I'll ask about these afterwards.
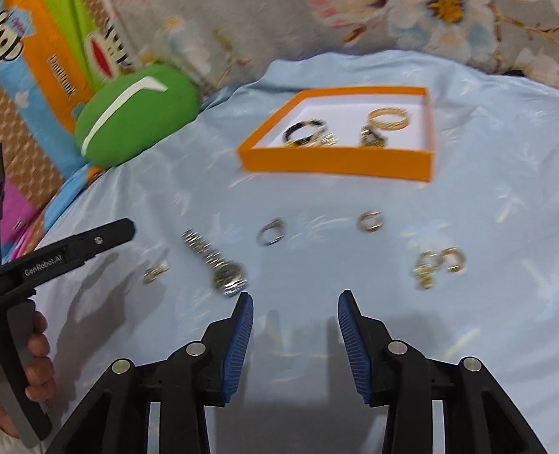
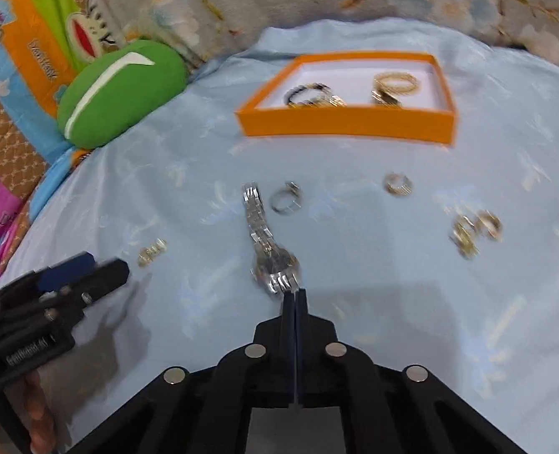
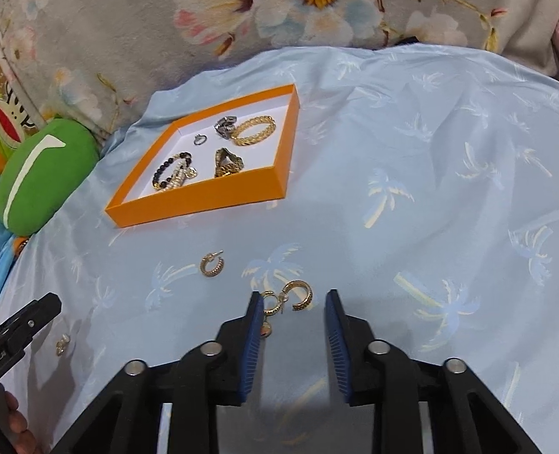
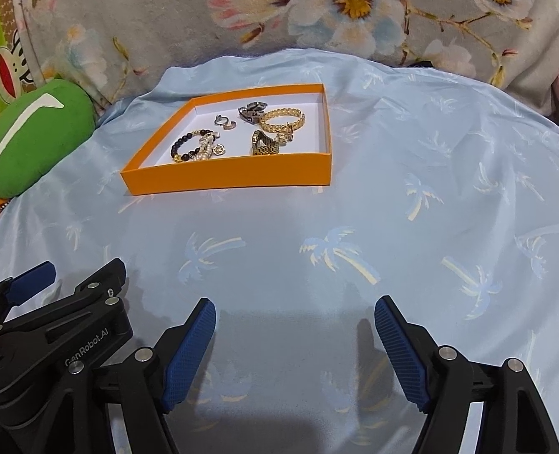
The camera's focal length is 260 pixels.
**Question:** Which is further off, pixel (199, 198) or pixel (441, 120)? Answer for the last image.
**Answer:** Pixel (441, 120)

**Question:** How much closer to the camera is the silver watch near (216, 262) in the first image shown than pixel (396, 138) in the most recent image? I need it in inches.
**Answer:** 2.2 inches

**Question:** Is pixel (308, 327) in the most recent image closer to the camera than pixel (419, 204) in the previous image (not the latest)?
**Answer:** Yes

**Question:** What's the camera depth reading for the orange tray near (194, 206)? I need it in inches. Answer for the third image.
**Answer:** Approx. 8.8 inches

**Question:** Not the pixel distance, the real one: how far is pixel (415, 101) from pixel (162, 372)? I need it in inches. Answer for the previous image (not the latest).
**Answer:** Approx. 12.8 inches

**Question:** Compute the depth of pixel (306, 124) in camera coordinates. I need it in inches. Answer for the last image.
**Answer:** Approx. 11.7 inches

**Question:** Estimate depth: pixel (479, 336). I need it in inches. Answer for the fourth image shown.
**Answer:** Approx. 4.1 inches

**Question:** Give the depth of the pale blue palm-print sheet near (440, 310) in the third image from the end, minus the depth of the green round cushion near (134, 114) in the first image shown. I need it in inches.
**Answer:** -16.2 inches

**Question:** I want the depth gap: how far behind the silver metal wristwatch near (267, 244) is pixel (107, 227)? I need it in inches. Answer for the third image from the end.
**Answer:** Approx. 3.0 inches

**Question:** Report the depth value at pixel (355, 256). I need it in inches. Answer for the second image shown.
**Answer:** Approx. 5.4 inches

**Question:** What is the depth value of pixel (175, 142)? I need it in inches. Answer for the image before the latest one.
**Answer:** Approx. 14.7 inches

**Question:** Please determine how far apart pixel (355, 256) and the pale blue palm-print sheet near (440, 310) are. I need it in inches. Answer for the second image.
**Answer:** Approx. 2.2 inches

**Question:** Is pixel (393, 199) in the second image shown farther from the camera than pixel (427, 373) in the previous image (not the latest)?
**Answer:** Yes

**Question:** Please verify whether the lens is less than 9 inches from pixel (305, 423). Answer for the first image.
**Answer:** Yes

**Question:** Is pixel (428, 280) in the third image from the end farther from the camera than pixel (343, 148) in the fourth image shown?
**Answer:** No

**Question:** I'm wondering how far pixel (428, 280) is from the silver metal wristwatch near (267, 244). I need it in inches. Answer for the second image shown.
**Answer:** Approx. 3.7 inches

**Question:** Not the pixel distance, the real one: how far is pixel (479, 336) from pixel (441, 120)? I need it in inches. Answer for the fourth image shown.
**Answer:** Approx. 11.1 inches

